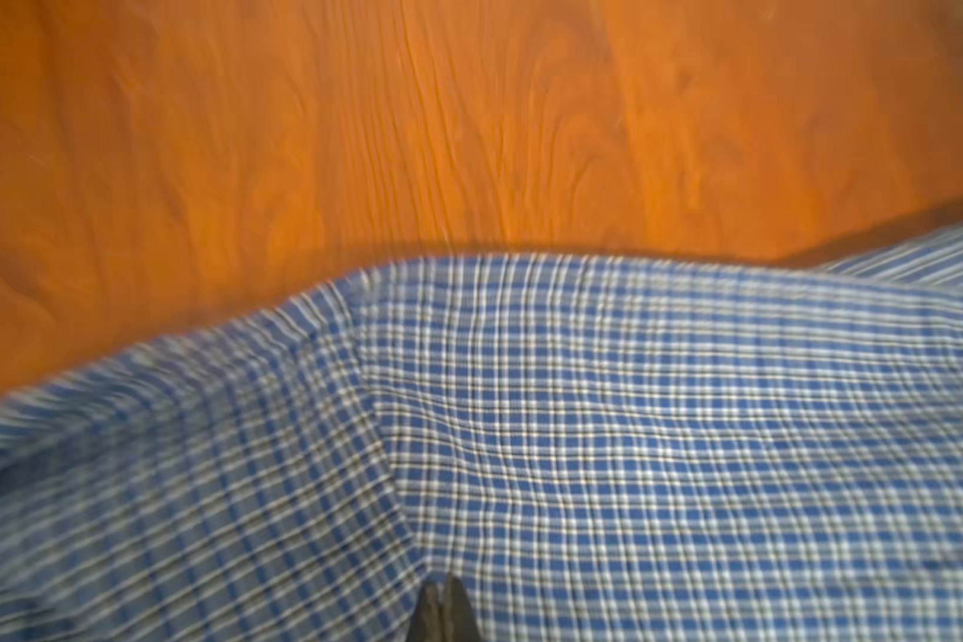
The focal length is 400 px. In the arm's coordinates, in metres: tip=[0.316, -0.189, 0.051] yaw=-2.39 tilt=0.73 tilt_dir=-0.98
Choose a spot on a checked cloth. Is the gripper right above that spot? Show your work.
Checked cloth: pixel (700, 463)
Where the gripper would land: (424, 562)
Gap right in the image: about 0.098 m
Gap up in the image: about 0.029 m
Image right, in the arm's axes = (cos(yaw), sin(yaw)) = (cos(-2.39), sin(-2.39)) = (-0.731, -0.683)
Image up, in the arm's axes = (-sin(yaw), cos(yaw)) = (0.683, -0.731)
Move = gap right * image right + gap up * image up = 0.098 * (-0.731, -0.683) + 0.029 * (0.683, -0.731) = (-0.052, -0.088) m
Goal = tip + move = (0.316, -0.189) + (-0.052, -0.088) = (0.264, -0.277) m
Length of the move = sqrt((-0.052)^2 + (-0.088)^2) = 0.102 m
Lined up (within 0.02 m)? 0.102 >= 0.02, so no
